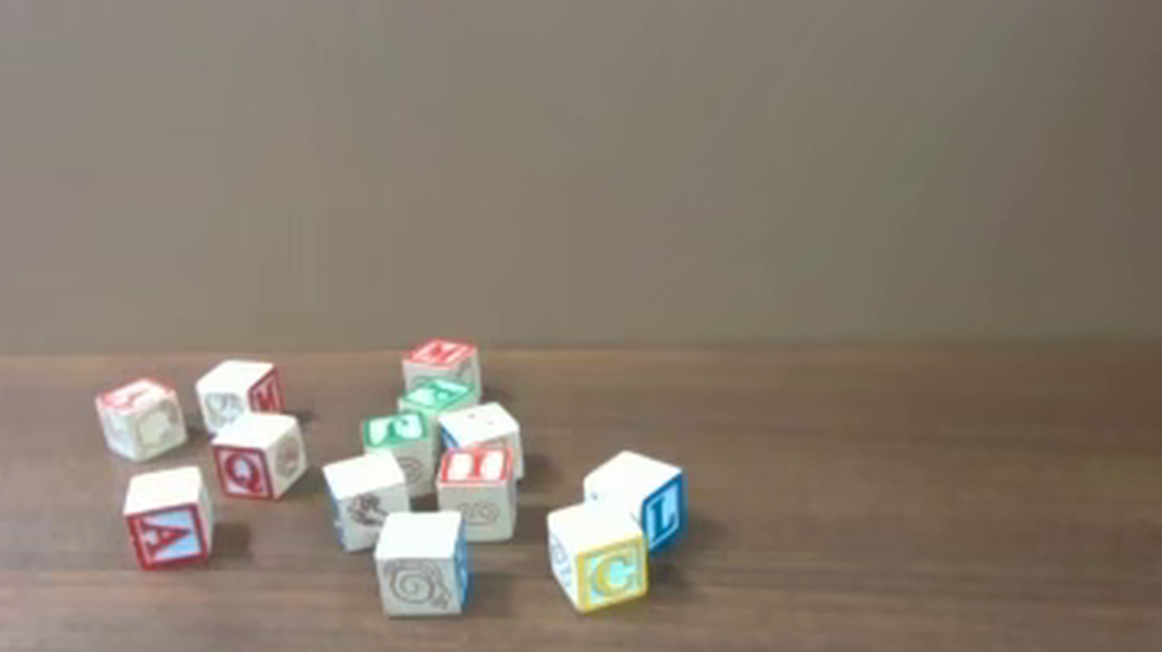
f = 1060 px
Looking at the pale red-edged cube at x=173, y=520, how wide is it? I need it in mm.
33

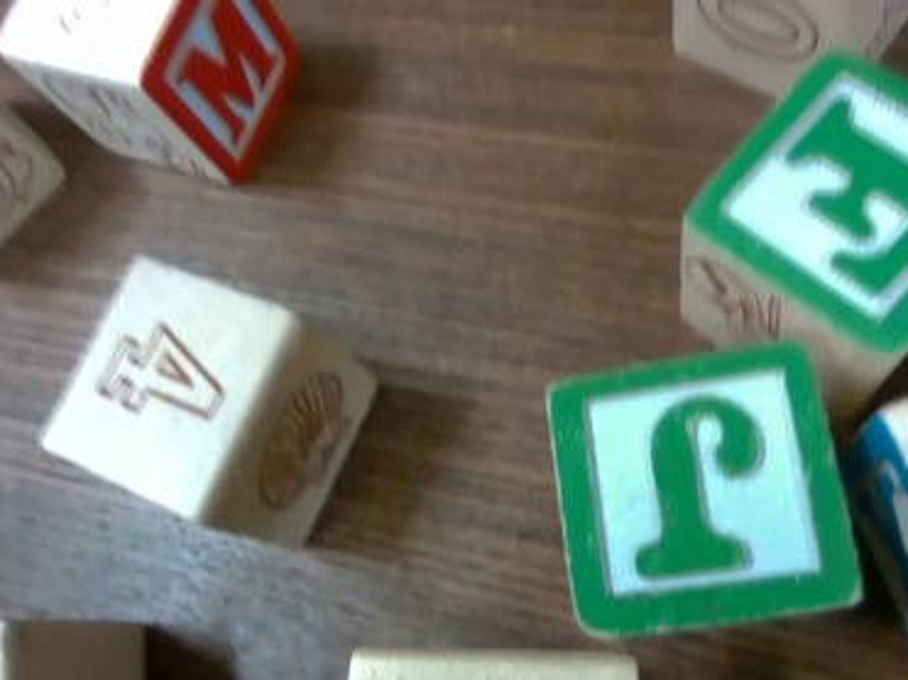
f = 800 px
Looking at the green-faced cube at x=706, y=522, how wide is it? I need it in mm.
30

